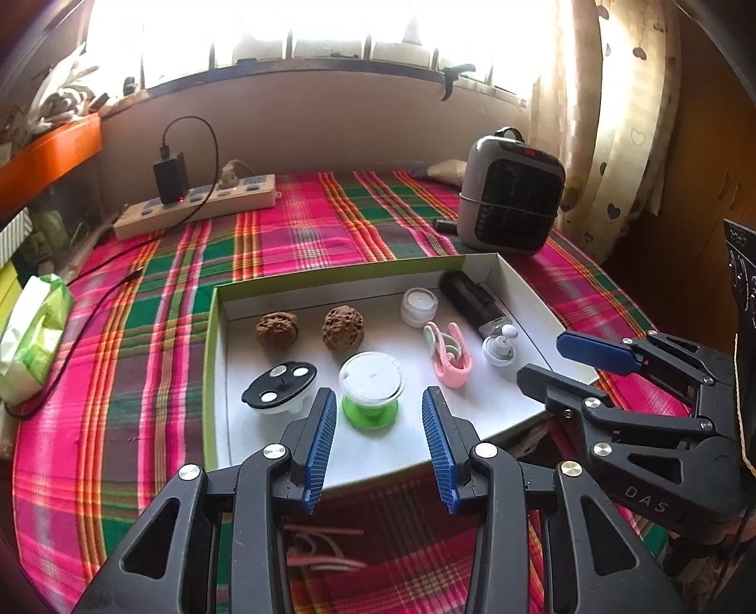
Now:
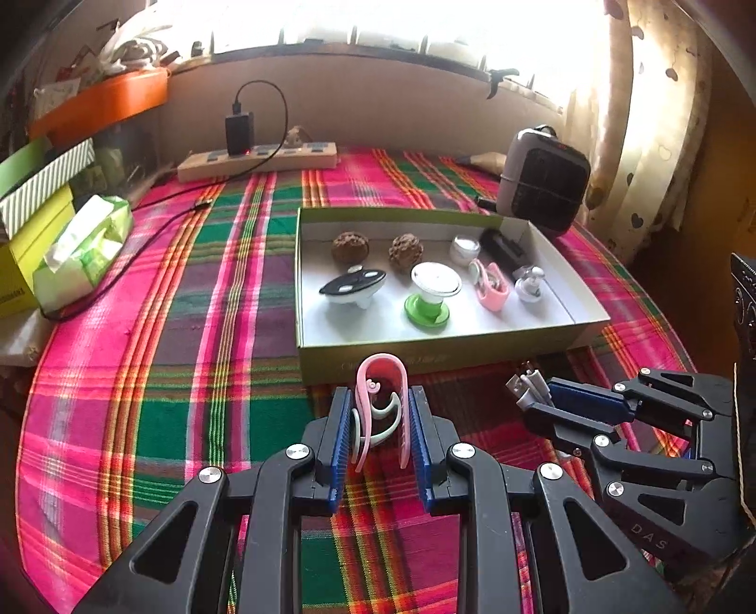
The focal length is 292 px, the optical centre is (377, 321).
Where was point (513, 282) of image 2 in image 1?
[480, 342]
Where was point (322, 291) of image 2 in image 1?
[244, 398]
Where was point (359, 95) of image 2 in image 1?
[300, 114]
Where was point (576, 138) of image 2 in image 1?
[543, 134]
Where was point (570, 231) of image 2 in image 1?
[546, 244]
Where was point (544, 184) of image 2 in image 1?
[511, 201]
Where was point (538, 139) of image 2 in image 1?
[501, 147]
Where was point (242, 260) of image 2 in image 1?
[168, 351]
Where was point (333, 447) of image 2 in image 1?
on the gripper
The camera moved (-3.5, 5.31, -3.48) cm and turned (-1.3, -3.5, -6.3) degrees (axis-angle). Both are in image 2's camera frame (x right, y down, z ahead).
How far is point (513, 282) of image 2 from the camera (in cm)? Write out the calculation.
In image 1: (480, 342)
Lens distortion: too large to triangulate
Depth: about 25.0 cm
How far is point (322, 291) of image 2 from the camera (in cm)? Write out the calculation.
In image 1: (244, 398)
Lens distortion: too large to triangulate
Depth: about 18.8 cm
